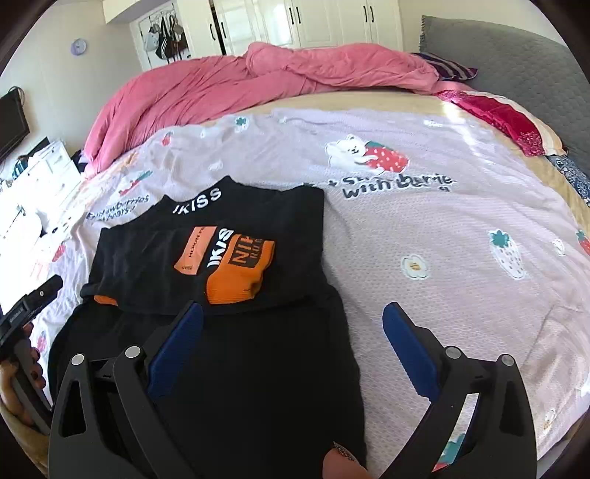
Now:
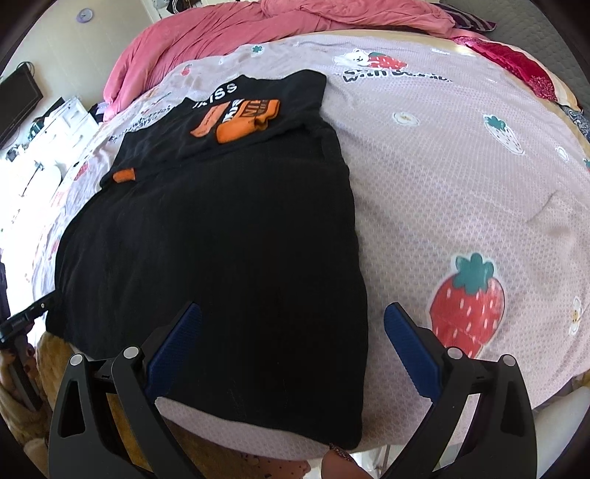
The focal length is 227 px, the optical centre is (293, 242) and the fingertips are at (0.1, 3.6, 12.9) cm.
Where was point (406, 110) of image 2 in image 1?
[414, 249]
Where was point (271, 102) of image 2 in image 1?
[266, 245]
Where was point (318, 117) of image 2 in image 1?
[322, 278]
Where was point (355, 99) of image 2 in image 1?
[358, 232]
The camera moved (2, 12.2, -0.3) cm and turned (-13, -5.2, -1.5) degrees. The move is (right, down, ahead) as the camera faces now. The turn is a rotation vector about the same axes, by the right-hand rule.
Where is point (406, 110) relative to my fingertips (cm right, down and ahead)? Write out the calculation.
Same point in image 1: (414, 249)
Lens distortion: too large to triangulate
Depth: about 21.4 cm
Right of the camera: about 13.7 cm
Down from the camera: about -15.9 cm
Offset = (right, down, depth) - fingertips = (13.7, -15.9, 21.4) - (0.1, 3.6, 12.9) = (13.6, -19.5, 8.5) cm
Between the fingers? no
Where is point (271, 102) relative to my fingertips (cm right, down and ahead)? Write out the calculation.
Same point in image 1: (266, 245)
Lens distortion: too large to triangulate
Depth: about 24.3 cm
Right of the camera: about -2.7 cm
Down from the camera: about -17.4 cm
Offset = (right, down, depth) - fingertips = (-2.7, -17.4, 24.3) - (0.1, 3.6, 12.9) = (-2.8, -21.0, 11.4) cm
Between the fingers? no
